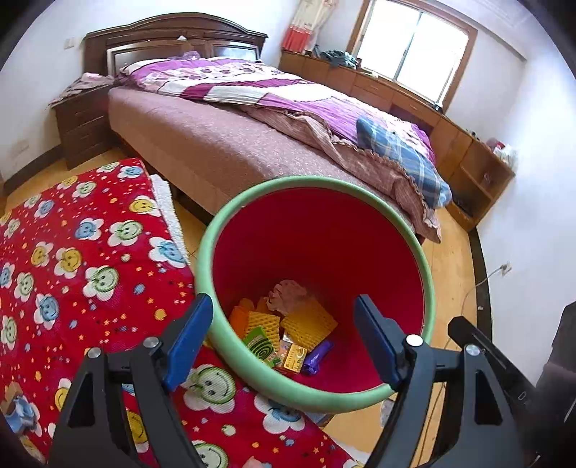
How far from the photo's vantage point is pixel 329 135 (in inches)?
23.18

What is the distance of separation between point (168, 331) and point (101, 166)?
1559 millimetres

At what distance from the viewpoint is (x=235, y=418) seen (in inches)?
4.05

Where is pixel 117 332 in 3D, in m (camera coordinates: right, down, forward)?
(-0.123, 0.069, 0.117)

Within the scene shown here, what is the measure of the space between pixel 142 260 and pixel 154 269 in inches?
0.67

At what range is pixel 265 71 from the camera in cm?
169.1

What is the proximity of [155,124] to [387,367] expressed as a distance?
3.299ft

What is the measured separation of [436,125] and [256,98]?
229.6 cm

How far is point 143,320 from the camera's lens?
129 millimetres

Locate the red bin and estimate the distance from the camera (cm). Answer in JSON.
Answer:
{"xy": [317, 248], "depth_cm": 33.0}

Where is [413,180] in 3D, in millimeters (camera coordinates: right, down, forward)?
(314, -141, 467)

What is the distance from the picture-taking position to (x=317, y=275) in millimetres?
374

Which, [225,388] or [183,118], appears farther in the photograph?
[183,118]

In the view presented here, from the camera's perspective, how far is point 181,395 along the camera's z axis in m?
0.10

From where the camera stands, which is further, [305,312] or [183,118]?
[183,118]

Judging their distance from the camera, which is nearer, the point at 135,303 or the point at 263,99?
the point at 135,303

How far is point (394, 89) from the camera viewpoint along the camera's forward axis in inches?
76.67

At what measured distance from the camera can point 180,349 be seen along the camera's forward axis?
0.07 meters
